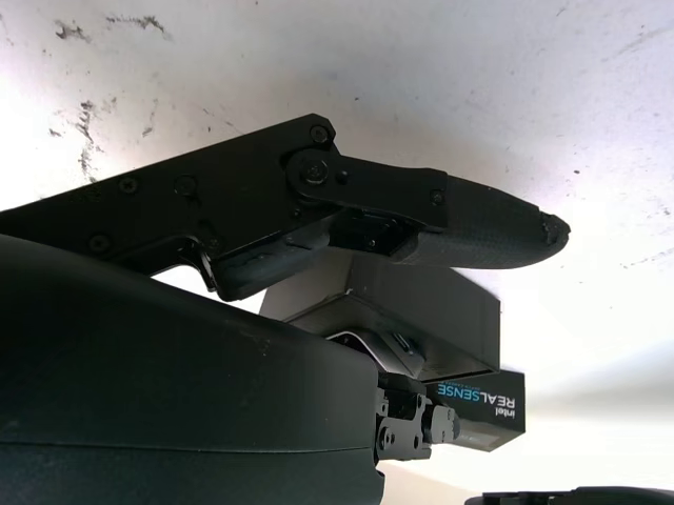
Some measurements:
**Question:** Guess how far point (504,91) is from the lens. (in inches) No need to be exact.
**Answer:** Estimated at 5 in.

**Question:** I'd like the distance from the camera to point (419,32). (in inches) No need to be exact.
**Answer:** Around 4 in.

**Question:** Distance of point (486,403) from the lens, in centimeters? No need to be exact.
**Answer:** Depth: 27 cm.

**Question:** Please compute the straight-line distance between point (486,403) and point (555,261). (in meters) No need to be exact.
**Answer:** Straight line: 0.14 m.

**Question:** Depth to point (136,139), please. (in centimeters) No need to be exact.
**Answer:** Maybe 16 cm.

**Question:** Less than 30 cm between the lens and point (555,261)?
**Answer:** Yes

